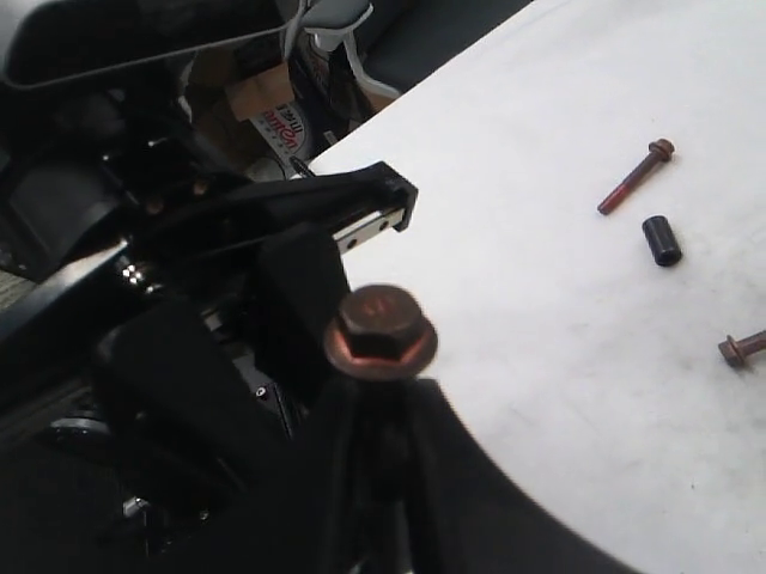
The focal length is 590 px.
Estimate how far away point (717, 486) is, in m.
0.315
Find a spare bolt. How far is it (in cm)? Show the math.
Position in the image: (634, 178)
Opposite edges: (599, 212), (669, 142)
Size in pixels = √((669 − 599)² + (212 − 142)²) = 99 px
True size ≈ 7.5 cm
Distance = focal length × true size / size in pixels = 590 × 7.5 / 99 = 44.7 cm
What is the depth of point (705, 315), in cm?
37.1
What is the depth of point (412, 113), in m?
0.666
